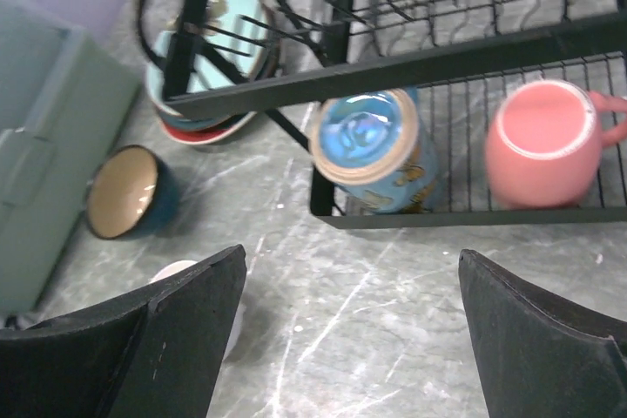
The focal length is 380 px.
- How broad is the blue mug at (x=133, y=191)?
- 0.124 m
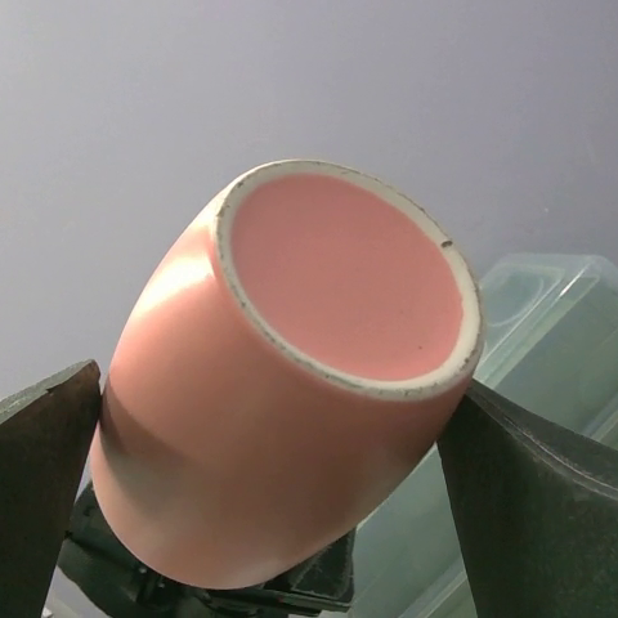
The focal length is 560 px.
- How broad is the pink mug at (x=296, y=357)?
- 0.065 m
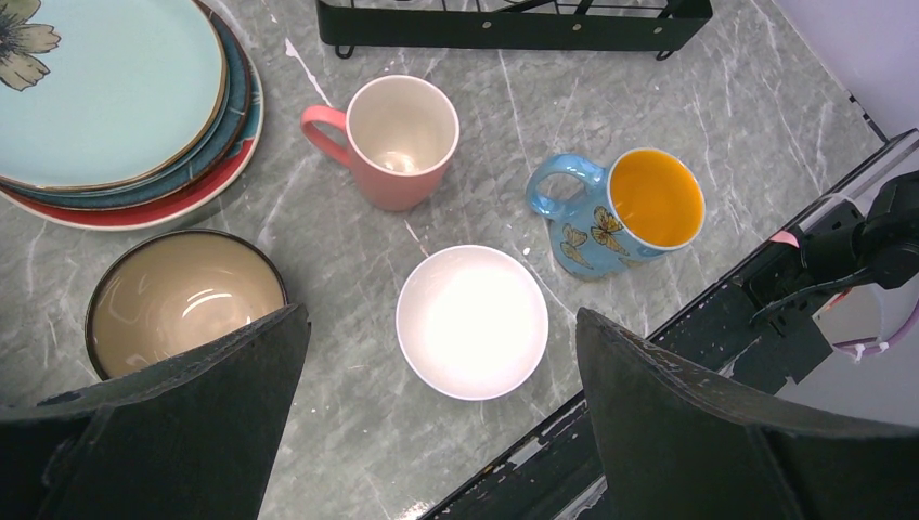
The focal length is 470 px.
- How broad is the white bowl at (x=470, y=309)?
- 0.117 m
